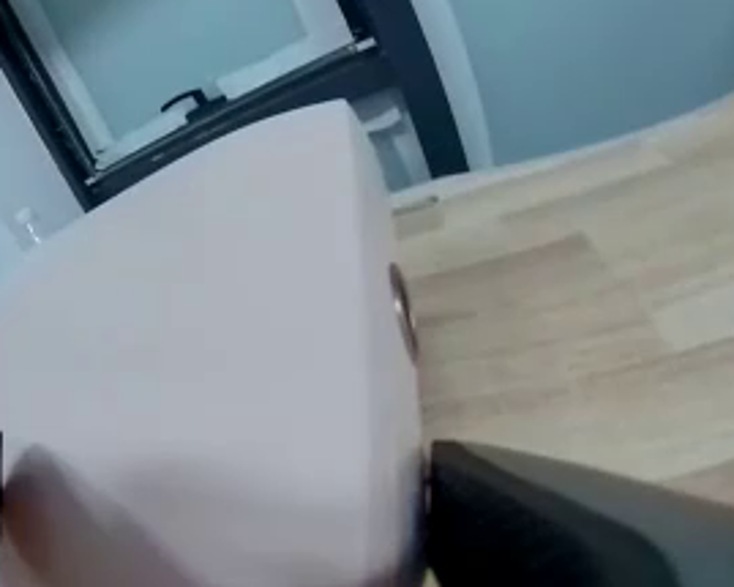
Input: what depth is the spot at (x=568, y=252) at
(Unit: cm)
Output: 37.1 centimetres
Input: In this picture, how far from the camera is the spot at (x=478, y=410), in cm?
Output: 27.7 centimetres
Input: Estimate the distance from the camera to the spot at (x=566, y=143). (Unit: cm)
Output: 88.2 centimetres
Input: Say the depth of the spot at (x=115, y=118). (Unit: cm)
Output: 89.3 centimetres
